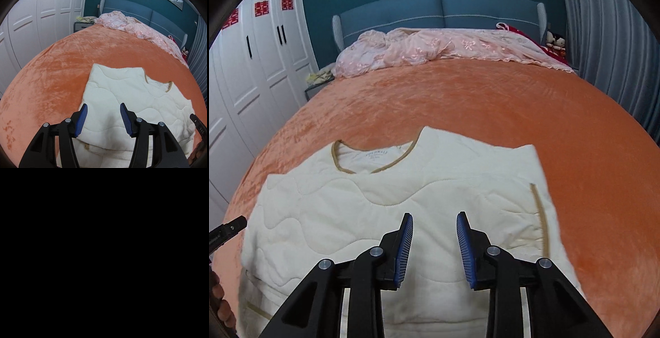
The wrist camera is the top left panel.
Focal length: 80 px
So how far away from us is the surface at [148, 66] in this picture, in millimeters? roughly 376 millimeters
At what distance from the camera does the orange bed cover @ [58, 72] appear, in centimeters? roughly 25.1 centimeters
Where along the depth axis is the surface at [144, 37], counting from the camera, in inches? roughly 32.3 inches
